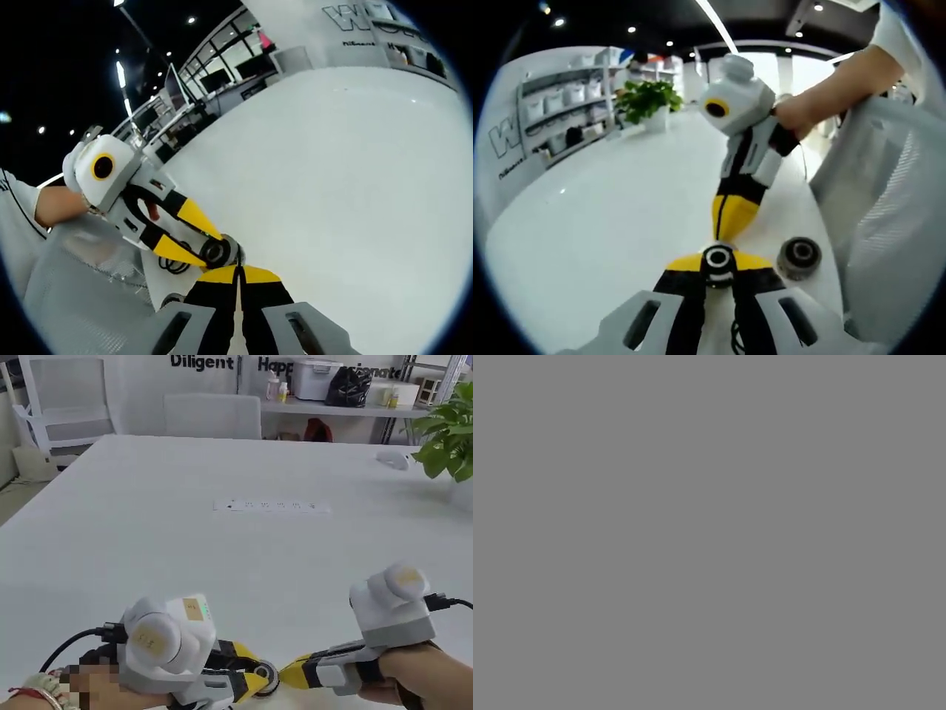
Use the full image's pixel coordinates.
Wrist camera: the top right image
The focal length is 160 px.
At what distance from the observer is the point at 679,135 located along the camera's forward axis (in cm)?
60.9

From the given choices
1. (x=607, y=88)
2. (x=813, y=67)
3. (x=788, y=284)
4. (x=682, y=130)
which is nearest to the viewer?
(x=788, y=284)

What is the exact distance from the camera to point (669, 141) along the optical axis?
54.1 cm

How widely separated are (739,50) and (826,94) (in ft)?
17.202

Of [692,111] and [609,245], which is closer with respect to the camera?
[609,245]

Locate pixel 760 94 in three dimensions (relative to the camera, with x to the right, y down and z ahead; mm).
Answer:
(46, -88, 136)

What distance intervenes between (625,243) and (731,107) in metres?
0.195

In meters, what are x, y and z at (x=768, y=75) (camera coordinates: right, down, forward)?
(1.609, -3.210, 3.740)

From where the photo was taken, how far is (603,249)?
14.6cm

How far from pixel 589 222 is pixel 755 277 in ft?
0.818

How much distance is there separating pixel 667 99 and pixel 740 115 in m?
0.650

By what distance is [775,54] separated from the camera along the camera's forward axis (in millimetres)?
3340

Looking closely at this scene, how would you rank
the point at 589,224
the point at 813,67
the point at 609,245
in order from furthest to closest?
the point at 813,67
the point at 589,224
the point at 609,245

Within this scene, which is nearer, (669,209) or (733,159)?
(733,159)

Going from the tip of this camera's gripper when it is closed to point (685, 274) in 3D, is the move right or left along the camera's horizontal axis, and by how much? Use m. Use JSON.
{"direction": "left", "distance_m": 0.019}

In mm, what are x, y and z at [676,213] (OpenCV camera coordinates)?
(-51, 42, 203)

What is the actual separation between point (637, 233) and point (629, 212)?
5.0cm

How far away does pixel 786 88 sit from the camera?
12.472ft

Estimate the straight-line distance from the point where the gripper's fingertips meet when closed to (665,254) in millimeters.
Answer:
64

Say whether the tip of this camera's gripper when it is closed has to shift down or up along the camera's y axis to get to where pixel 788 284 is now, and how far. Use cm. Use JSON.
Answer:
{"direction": "down", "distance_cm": 3.1}

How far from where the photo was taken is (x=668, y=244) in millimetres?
158

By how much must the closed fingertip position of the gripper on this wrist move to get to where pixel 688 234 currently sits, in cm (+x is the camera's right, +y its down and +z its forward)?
(-3.3, 0.1, 5.5)

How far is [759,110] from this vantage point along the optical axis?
14.3 centimetres

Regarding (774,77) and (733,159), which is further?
(774,77)

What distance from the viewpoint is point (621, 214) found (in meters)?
0.203

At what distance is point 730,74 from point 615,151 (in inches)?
22.87

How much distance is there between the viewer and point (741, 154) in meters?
0.181
